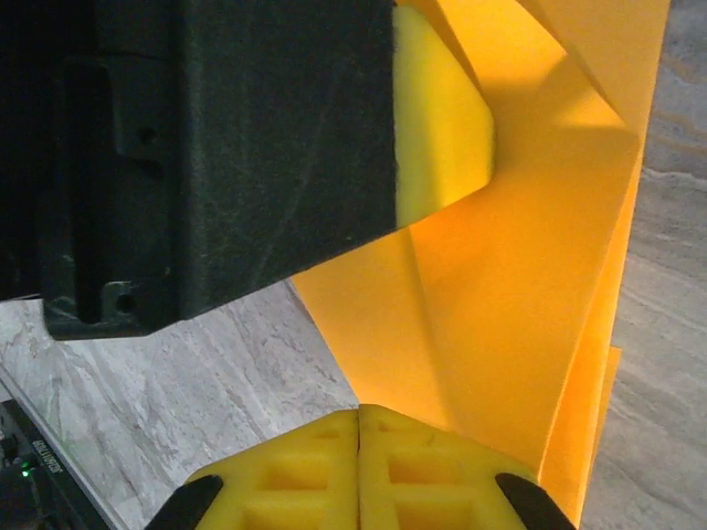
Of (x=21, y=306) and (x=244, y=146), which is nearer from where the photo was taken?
(x=244, y=146)

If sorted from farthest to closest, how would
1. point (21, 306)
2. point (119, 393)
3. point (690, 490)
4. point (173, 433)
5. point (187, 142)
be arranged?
point (21, 306) > point (119, 393) > point (173, 433) > point (690, 490) > point (187, 142)

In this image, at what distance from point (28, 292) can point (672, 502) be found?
0.121 meters

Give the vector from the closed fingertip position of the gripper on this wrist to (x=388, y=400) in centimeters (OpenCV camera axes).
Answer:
(0.9, 0.3, 3.1)

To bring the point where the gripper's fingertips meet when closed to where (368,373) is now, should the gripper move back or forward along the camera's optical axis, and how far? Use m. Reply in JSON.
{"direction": "forward", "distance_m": 0.034}

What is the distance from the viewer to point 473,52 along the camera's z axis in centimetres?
9.6

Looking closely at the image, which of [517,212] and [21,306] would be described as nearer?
[517,212]

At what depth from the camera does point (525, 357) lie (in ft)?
0.327

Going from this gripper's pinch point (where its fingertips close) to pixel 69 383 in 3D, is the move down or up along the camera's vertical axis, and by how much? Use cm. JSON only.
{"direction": "down", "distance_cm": 4.4}

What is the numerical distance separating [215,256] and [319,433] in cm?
3.8

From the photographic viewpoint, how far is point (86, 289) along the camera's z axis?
64 mm

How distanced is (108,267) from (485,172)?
7.3 cm

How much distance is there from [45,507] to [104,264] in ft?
1.113

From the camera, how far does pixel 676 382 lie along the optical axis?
3.18 inches

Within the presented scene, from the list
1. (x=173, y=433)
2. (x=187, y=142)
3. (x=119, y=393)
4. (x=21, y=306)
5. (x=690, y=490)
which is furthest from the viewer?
(x=21, y=306)

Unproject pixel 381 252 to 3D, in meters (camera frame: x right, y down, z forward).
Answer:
(0.007, -0.004, 0.119)

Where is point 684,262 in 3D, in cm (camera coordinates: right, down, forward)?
(6.0, -0.1, 7.8)

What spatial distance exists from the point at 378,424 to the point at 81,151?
2.64 inches

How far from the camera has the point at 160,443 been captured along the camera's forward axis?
21.4 centimetres

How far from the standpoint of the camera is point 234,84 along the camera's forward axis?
0.198 feet

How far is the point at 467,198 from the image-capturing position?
0.333ft

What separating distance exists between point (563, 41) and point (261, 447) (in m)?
0.096

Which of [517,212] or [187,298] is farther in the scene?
[517,212]

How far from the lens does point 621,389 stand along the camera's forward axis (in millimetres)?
87

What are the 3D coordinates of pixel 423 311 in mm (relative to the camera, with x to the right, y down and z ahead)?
(18, 12, 114)

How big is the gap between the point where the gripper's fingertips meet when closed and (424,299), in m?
0.037

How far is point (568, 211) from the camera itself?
0.090 m
